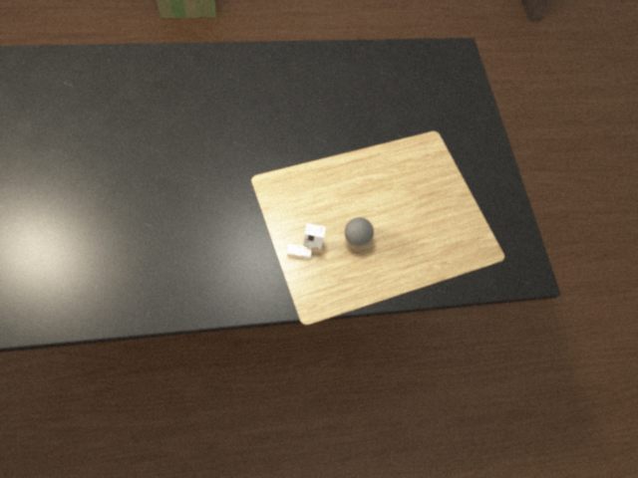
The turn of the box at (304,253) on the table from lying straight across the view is 6°.
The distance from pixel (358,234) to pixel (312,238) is 100 mm.
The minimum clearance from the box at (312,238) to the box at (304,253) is 7 mm.
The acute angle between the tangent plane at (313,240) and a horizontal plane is 89°.
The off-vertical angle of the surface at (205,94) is 90°.
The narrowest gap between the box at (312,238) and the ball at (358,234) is 46 mm.
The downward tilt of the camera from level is 65°.
